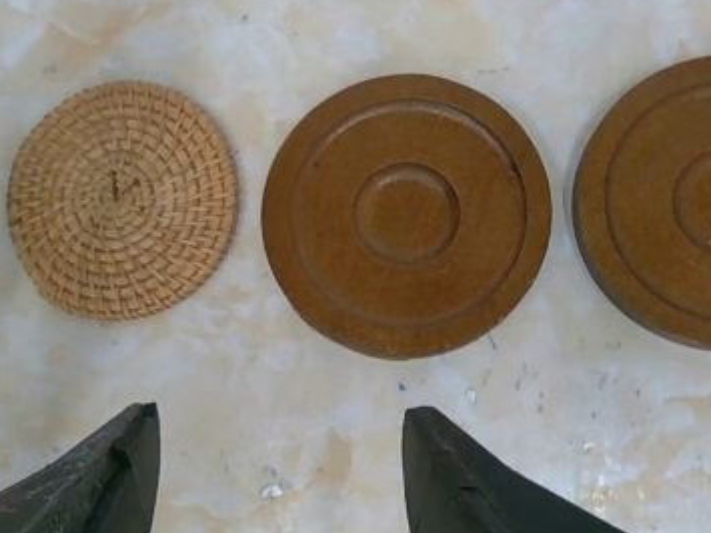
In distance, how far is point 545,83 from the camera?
1.043 feet

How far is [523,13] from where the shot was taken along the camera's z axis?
324 millimetres

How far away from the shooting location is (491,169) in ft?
0.994

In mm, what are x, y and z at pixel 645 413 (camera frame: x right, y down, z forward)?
(106, 54, 292)

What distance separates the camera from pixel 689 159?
30.0 centimetres

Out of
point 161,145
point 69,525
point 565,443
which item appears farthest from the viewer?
point 161,145

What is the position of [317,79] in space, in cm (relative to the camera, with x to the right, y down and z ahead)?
(-1.6, -7.6, 32.4)

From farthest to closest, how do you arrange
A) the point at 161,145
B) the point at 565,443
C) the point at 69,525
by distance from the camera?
the point at 161,145 → the point at 565,443 → the point at 69,525

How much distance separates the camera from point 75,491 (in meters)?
0.096

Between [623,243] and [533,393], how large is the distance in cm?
6.4

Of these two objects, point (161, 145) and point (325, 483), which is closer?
point (325, 483)

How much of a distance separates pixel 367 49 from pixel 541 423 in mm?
163

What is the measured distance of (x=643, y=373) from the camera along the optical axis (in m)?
0.294

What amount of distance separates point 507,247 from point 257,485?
5.14 inches

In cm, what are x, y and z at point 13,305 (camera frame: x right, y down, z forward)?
(-14.1, 1.6, 31.4)

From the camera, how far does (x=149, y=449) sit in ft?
0.454

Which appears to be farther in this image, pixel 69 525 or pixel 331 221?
pixel 331 221

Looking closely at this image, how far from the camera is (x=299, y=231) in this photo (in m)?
0.304

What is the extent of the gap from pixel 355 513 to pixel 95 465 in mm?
200

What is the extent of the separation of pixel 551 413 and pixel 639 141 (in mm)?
106

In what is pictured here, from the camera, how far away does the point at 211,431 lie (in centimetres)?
30.0

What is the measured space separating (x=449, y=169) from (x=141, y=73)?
0.444 feet

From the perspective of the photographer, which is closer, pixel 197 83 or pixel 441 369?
pixel 441 369
